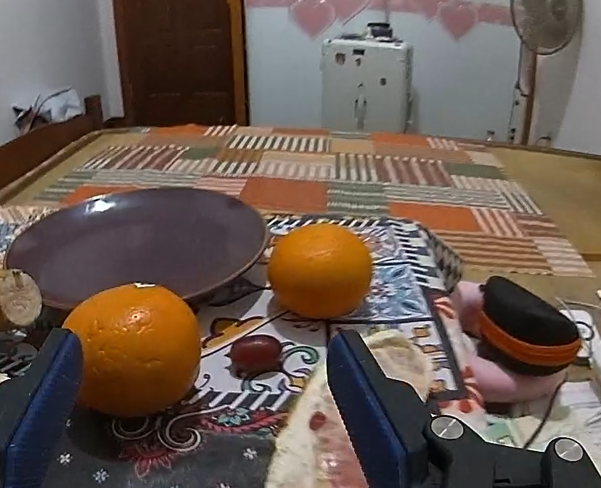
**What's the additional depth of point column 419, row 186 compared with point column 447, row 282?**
It's 54.6 cm farther away.

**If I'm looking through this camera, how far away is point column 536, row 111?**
Around 181.9 cm.

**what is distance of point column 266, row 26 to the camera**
It's roughly 199.0 cm from the lens.

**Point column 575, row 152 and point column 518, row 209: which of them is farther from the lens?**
Point column 575, row 152, by depth.

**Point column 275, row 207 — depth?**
Roughly 86.7 cm.

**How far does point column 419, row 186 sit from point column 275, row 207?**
Somewhere around 35.0 cm.

